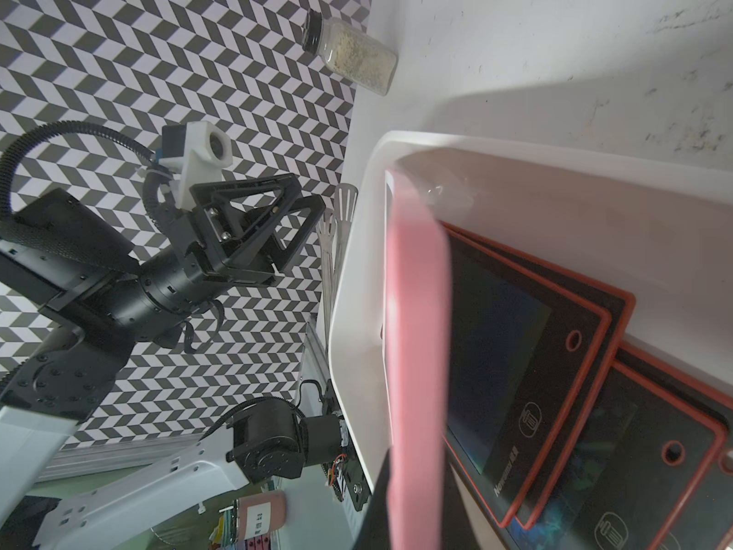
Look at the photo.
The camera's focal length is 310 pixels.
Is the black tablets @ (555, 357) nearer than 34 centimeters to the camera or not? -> Yep
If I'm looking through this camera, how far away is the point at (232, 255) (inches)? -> Close to 10 inches.
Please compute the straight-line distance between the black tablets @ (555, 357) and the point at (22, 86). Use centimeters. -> roughly 71 centimeters
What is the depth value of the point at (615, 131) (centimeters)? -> I'd estimate 17 centimeters.
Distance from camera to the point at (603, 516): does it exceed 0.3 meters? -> Nope
